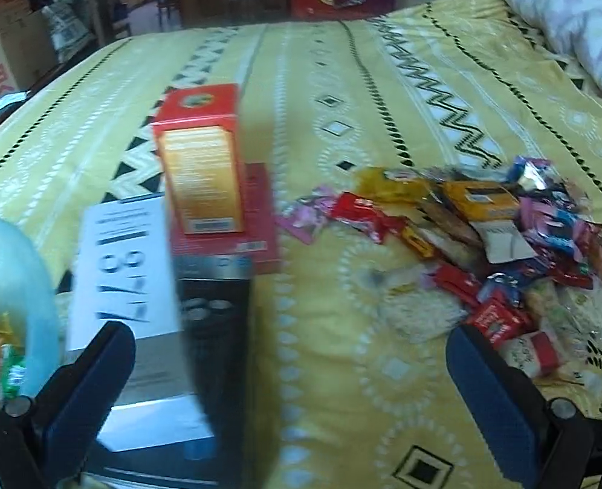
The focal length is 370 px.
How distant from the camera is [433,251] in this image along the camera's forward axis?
0.36 m

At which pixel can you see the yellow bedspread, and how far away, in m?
(352, 447), 0.239 m

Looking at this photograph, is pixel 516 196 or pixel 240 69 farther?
pixel 240 69

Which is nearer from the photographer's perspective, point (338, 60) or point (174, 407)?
point (174, 407)

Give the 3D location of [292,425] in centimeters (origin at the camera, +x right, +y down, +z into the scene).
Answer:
(-0.5, 13.6, 25.4)

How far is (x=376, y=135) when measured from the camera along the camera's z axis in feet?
1.78

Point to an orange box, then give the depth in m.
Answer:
(203, 163), 0.315 m

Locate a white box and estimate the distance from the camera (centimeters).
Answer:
[125, 278], 18.6 centimeters

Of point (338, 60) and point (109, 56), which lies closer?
point (338, 60)

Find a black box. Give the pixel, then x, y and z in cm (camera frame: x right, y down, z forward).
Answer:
(219,356), at (-5.1, 7.1, 22.2)

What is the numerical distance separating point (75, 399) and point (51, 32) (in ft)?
6.58

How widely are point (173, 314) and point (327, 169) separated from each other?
1.150 ft

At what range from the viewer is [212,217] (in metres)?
0.36

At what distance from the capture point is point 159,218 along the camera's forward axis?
22.6cm

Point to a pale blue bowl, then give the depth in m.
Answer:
(7, 236), 0.223 m

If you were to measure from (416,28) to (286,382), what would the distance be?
112.0 centimetres

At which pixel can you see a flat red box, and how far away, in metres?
(261,229), 0.391 metres

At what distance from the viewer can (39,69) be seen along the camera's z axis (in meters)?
1.23

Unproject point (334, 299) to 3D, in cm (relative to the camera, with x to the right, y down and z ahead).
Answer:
(3.1, 5.1, 33.9)

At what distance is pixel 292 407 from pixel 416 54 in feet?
2.86

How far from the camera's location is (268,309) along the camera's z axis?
1.100ft

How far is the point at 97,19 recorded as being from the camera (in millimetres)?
1589

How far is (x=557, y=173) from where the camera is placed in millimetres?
468
